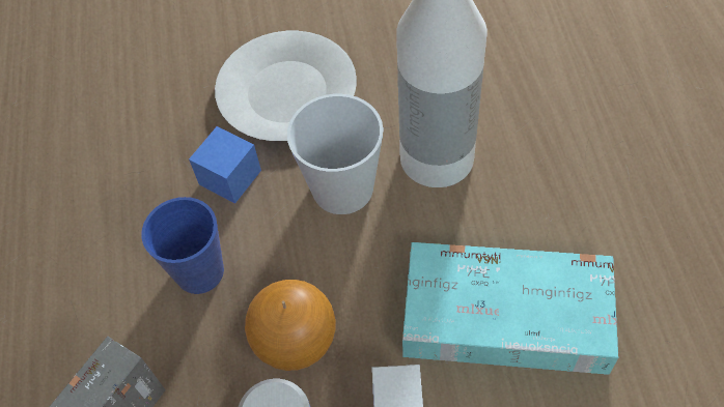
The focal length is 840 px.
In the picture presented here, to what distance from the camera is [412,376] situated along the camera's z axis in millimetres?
666

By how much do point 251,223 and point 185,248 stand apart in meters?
0.071

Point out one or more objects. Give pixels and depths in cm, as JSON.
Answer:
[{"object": "block", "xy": [225, 164], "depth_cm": 82.0}, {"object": "bottle", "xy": [440, 69], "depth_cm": 69.4}, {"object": "cup", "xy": [337, 145], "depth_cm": 84.3}]

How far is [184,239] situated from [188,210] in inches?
1.67

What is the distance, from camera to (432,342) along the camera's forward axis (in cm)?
71.9

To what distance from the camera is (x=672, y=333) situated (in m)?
0.753

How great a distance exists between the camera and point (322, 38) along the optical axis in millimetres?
938

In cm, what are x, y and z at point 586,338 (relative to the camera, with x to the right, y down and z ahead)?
(19.0, 11.4, 71.3)

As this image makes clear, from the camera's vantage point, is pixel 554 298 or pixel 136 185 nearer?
pixel 554 298

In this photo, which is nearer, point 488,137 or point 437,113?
point 437,113

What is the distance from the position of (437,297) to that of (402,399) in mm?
113

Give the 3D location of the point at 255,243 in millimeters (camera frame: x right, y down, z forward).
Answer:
(-104, 40, 825)

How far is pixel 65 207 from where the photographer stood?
86.0cm

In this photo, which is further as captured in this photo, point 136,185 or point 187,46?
point 187,46

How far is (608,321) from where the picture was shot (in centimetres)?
71.9

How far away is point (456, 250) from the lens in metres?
0.763

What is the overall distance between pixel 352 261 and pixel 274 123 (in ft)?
0.604

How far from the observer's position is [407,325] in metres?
0.727
